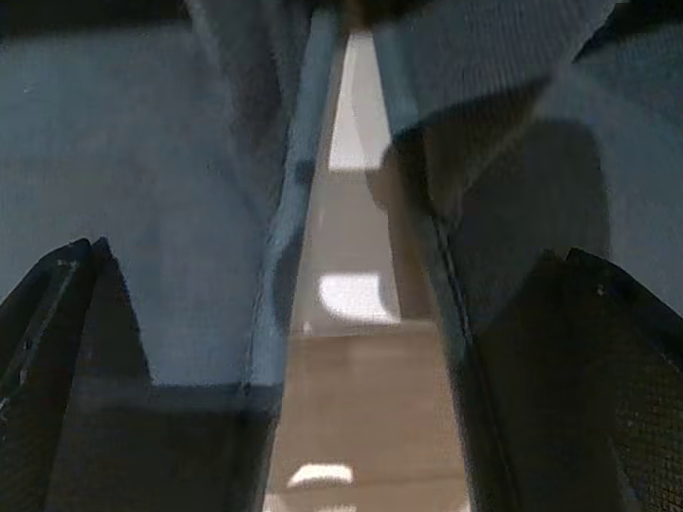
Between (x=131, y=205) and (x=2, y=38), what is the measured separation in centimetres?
4.9

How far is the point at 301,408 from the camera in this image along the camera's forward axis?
20.0 cm

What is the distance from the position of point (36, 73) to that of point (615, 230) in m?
0.13

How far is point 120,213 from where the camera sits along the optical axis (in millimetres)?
123

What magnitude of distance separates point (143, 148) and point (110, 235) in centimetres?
2.0

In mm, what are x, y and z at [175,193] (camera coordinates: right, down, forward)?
(-35, -13, 125)

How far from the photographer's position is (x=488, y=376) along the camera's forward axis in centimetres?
11.7

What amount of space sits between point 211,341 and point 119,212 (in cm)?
3.3

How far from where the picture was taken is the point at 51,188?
0.403 ft

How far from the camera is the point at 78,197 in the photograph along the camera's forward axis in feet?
0.40

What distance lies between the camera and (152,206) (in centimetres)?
12.4

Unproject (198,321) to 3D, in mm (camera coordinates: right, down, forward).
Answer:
(-28, 13, 118)

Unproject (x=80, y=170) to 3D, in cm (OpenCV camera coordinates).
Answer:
(-5.5, -1.8, 12.5)

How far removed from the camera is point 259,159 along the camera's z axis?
0.12 m

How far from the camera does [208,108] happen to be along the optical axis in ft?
0.43

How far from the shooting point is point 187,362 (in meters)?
0.12
